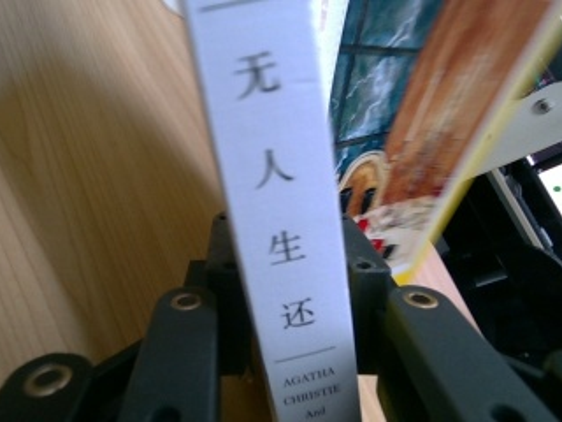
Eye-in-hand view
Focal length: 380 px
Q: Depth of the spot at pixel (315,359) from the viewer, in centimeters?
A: 6.7 cm
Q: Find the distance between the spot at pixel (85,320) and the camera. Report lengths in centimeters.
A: 11.3 cm
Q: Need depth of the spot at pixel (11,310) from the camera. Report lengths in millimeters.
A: 97 mm
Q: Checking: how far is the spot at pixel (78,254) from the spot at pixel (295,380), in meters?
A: 0.088 m
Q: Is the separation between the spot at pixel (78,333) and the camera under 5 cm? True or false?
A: false
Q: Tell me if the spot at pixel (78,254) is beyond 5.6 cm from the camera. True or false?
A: true
